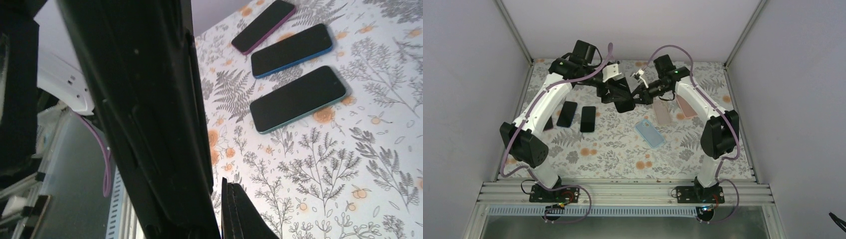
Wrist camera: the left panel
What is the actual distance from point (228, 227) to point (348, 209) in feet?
0.84

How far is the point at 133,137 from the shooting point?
4.7 centimetres

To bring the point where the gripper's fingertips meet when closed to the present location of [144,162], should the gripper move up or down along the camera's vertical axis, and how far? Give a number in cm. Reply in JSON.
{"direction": "up", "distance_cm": 2.4}

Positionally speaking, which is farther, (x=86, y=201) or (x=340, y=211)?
(x=86, y=201)

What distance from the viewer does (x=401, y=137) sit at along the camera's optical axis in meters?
0.26

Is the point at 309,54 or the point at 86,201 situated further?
the point at 86,201

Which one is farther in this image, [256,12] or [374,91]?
[256,12]

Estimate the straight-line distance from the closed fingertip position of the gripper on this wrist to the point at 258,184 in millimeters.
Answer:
251

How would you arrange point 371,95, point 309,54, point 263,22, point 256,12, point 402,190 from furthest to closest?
point 256,12 > point 263,22 > point 309,54 > point 371,95 > point 402,190

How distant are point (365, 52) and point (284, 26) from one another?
0.17 meters

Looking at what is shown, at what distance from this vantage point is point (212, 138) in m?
0.42

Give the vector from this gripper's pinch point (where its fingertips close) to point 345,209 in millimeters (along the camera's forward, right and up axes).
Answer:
(161, 159, -72)

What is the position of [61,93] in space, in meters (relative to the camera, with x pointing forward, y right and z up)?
(0.366, -0.261, 0.048)

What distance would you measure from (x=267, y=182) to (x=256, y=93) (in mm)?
171

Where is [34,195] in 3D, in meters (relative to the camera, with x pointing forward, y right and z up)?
(0.712, -0.597, -0.250)

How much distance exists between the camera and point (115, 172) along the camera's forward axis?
529 millimetres

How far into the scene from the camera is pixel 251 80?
1.419 feet

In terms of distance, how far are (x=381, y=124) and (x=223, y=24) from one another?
1.453 feet

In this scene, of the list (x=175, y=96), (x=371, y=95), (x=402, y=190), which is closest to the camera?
(x=175, y=96)

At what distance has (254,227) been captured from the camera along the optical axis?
0.06 metres

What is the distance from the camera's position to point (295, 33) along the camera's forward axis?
426mm

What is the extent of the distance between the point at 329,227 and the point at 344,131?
127mm

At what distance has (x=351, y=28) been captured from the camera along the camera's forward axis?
364 millimetres

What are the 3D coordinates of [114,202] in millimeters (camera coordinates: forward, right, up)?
(480, -221, -183)

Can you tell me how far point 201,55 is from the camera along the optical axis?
1.860 ft

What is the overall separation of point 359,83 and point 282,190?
0.20 meters

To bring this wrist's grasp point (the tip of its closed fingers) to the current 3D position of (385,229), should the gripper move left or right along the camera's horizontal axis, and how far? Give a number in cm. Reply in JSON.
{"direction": "right", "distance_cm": 18.5}
